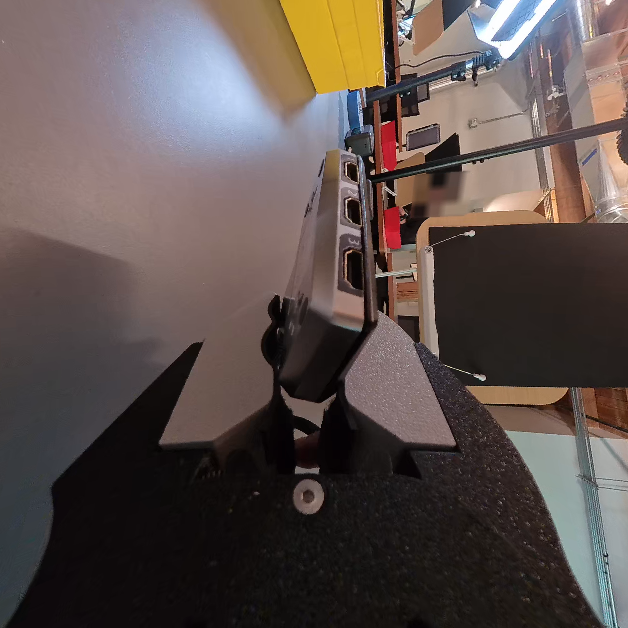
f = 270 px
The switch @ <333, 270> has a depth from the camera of 69 millimetres.
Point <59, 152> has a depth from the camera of 97 millimetres.
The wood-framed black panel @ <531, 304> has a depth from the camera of 463 millimetres.
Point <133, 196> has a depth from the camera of 124 millimetres.
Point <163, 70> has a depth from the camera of 142 millimetres.
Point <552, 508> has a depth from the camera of 3593 millimetres.
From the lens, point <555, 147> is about 4107 millimetres away.
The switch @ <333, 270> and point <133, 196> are 113 millimetres apart.
